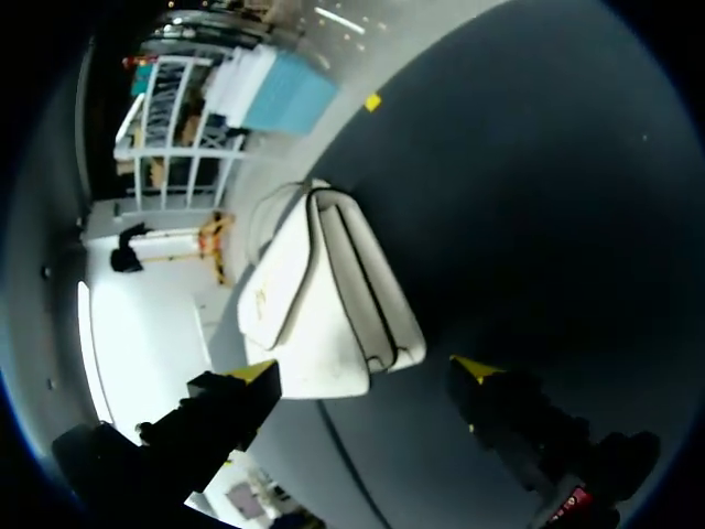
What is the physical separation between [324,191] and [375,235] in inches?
1.96

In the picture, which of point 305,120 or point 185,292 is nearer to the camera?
point 305,120

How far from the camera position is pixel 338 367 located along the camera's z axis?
123mm

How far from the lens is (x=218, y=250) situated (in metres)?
3.101

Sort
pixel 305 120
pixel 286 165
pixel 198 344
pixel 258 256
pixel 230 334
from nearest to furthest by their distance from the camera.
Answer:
pixel 258 256
pixel 230 334
pixel 305 120
pixel 286 165
pixel 198 344

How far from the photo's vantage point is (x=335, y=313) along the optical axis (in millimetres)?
123

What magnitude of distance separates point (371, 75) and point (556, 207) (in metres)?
1.543

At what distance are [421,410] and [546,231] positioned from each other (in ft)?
0.496

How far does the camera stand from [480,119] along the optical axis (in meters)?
0.107

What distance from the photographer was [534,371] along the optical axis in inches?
3.93

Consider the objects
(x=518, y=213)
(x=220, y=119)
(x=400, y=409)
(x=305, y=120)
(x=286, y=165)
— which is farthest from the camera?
(x=220, y=119)

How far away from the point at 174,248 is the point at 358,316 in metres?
3.724

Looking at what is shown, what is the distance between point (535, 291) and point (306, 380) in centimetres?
15.6

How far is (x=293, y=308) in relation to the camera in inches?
6.04

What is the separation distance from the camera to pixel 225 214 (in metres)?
3.025

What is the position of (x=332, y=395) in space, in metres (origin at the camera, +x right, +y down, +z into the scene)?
(-0.020, 0.075, 0.131)

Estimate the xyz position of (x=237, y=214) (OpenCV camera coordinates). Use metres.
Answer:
(-1.610, -0.760, 2.610)

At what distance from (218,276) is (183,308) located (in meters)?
0.731

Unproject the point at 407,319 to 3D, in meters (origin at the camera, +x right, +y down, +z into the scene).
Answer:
(0.028, 0.029, 0.149)

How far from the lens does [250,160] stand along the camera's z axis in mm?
2261

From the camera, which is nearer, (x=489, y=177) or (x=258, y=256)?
(x=489, y=177)

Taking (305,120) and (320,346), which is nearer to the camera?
(320,346)

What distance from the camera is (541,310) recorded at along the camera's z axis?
98mm
